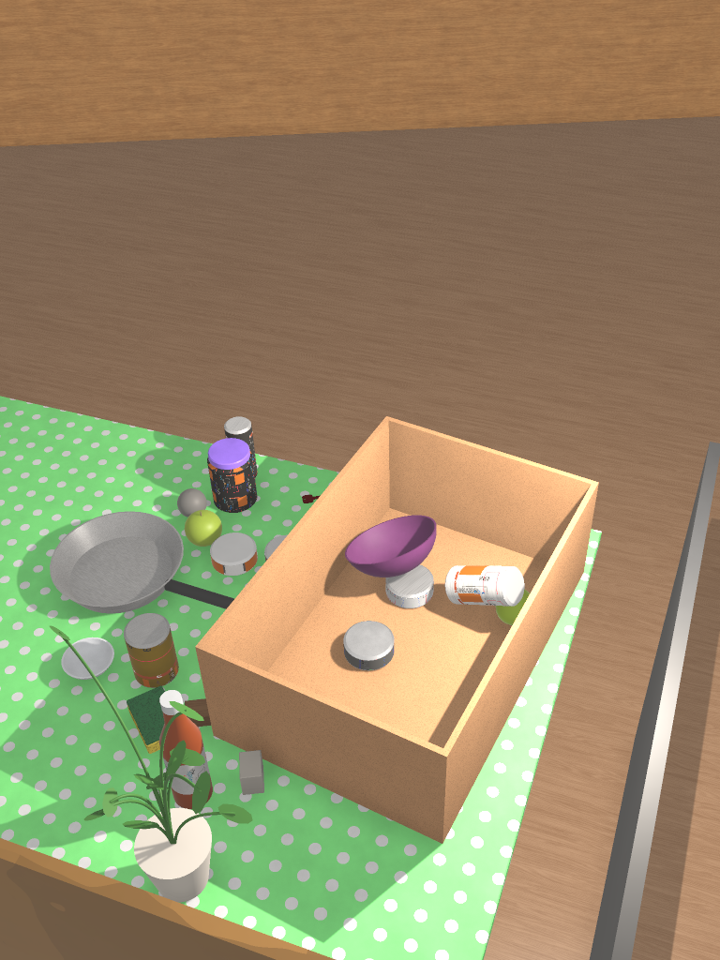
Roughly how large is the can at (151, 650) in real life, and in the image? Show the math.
Physical span ≈ 12.5 cm
Opposite edges: (142, 614), (160, 685)
Span in pixels = √((160 − 142)² + (685 − 614)²) = 73 px
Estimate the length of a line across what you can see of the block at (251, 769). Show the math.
Physical span ≈ 6.4 cm
Opposite edges: (250, 750), (253, 793)
Span in pixels = √((253 − 250)² + (793 − 750)²) = 43 px
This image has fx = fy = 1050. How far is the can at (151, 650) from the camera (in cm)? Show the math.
Depth = focal length × physical span ÷ span in pixels = 1050 × 12.5 ÷ 73 = 179.8 cm
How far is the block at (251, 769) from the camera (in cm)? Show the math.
Depth = focal length × physical span ÷ span in pixels = 1050 × 6.4 ÷ 43 = 156.3 cm
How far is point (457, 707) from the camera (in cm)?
168.7
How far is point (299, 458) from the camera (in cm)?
310.7
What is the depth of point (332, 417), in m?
3.25
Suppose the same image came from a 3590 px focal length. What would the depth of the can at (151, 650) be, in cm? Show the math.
Depth = focal length × physical span ÷ span in pixels = 3590 × 12.5 ÷ 73 = 614.7 cm
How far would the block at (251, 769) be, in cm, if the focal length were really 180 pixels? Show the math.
Depth = focal length × physical span ÷ span in pixels = 180 × 6.4 ÷ 43 = 26.8 cm
